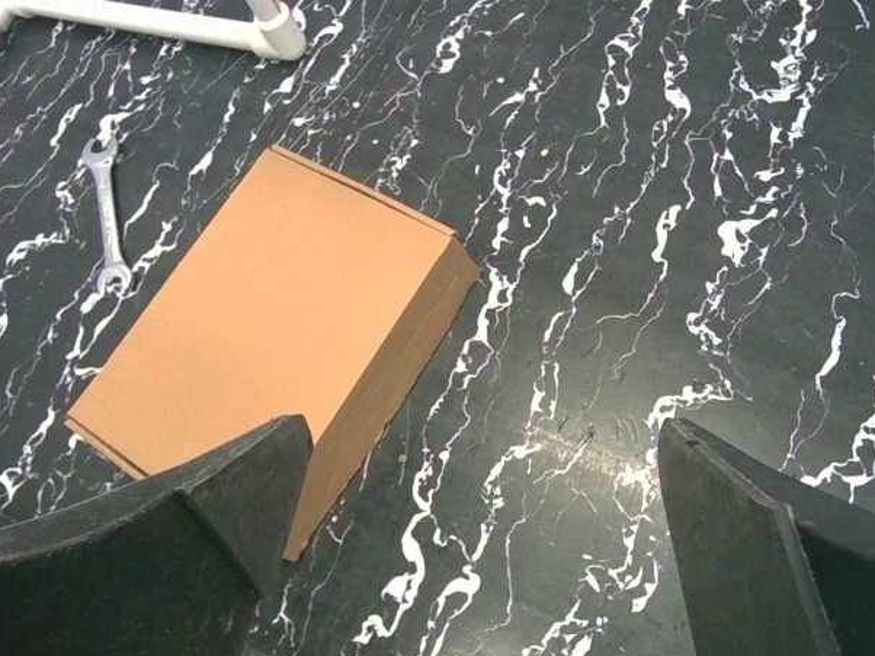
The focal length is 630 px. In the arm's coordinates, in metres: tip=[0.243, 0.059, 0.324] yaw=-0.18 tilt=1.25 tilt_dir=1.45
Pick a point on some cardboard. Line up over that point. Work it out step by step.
Cardboard: at (294, 323)
Where the gripper would land: (567, 543)
Error right in the picture ≈ -0.185 m
Error up in the picture ≈ 0.148 m
Picture right, in the arm's axes = (cos(yaw), sin(yaw)) = (cos(-0.18), sin(-0.18)) = (0.984, -0.179)
Picture up, in the arm's axes = (-sin(yaw), cos(yaw)) = (0.179, 0.984)
Move = error right · picture right + error up · picture up = -0.185 · (0.984, -0.179) + 0.148 · (0.179, 0.984) = (-0.156, 0.179) m
Target = tip + move = (0.243, 0.059) + (-0.156, 0.179) = (0.087, 0.238) m
Length of the move = √((-0.156)² + 0.179²) = 0.237 m
Lined up before moving (within 0.02 m)? 0.237 ≥ 0.02, so no
